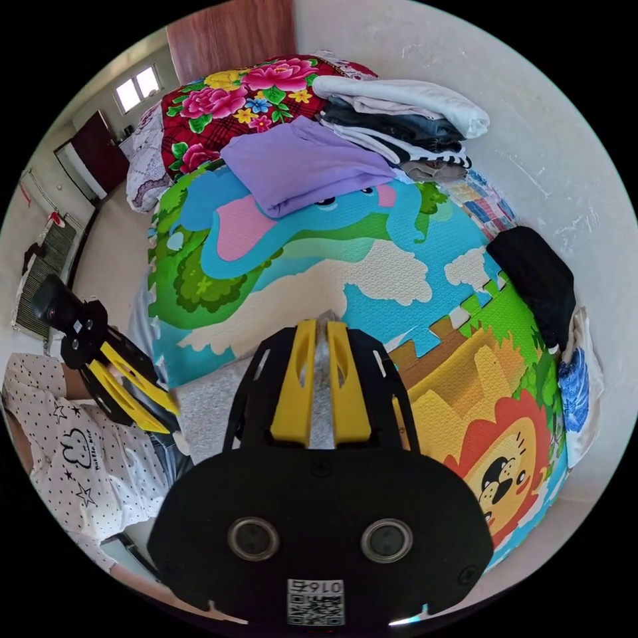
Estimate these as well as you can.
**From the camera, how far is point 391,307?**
28.7 cm

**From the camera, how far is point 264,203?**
31.6 cm

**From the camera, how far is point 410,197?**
37.9 cm

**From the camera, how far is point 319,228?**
34.1 cm

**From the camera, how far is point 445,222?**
35.5 cm

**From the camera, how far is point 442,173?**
39.3 cm

